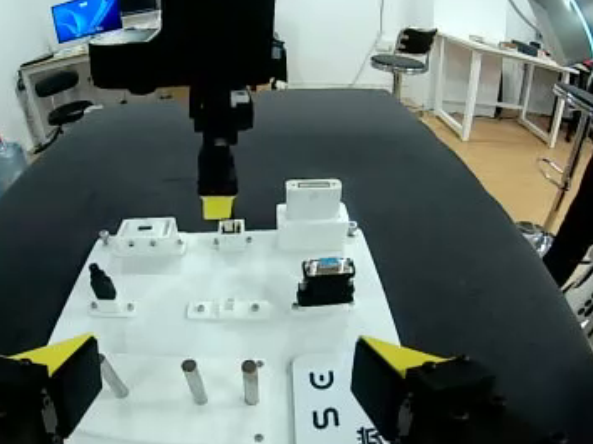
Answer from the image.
* **the surface at [185, 119] z-depth:** 23 in
* **the surface at [79, 396] z distance from camera:** 3 in
* **the surface at [71, 329] z distance from camera:** 9 in
* **distance the surface at [185, 119] to the surface at [71, 329]:** 18 in
